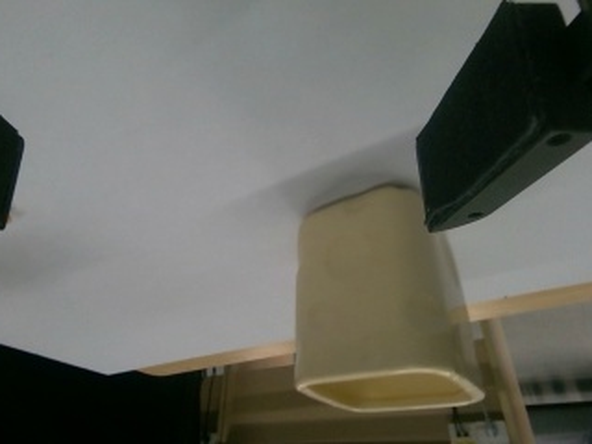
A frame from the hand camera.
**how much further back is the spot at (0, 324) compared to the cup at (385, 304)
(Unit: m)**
About 0.252m.

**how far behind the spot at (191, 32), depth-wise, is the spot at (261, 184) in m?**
About 0.082m.

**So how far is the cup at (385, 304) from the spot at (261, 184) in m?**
About 0.104m.

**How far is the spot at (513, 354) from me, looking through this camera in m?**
About 2.683m.

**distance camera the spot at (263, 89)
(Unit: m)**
About 0.194m.

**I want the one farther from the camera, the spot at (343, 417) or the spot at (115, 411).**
The spot at (343, 417).

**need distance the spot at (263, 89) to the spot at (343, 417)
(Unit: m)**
About 1.634m.

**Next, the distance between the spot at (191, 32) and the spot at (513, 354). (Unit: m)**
About 3.038m.

